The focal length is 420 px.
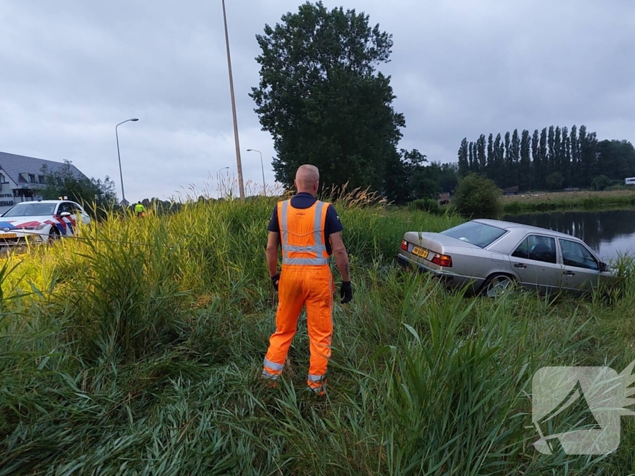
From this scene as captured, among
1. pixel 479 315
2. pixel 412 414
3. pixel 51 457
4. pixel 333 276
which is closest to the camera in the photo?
pixel 412 414

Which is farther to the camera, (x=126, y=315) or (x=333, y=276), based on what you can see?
(x=333, y=276)

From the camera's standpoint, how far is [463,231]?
7.45m

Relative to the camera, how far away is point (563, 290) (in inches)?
259

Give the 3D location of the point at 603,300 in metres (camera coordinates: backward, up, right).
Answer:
(-6.17, -0.95, 4.33)

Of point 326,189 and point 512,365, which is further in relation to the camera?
point 326,189

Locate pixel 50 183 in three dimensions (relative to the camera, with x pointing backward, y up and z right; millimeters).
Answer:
(-30172, 3910, -18944)

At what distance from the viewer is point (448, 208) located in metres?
14.9

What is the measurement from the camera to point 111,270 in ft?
11.0

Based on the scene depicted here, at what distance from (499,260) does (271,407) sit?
486cm

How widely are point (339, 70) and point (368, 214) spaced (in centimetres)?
2363

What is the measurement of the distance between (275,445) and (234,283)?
2.81 meters

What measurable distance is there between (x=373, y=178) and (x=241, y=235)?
24.3m

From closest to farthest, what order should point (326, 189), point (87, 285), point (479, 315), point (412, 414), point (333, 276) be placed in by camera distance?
point (412, 414) < point (479, 315) < point (87, 285) < point (333, 276) < point (326, 189)

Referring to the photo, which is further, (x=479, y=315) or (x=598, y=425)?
(x=479, y=315)

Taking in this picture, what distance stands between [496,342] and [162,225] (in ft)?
16.3

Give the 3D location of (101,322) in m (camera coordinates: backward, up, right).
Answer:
(-3.27, -0.66, -1.67)

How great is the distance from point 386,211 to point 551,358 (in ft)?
27.7

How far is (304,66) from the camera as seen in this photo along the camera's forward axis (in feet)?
98.3

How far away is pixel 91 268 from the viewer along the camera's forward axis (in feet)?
11.6

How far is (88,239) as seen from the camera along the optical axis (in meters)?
3.61

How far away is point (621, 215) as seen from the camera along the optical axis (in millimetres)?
37968

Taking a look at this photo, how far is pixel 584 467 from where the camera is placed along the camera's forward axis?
194 cm
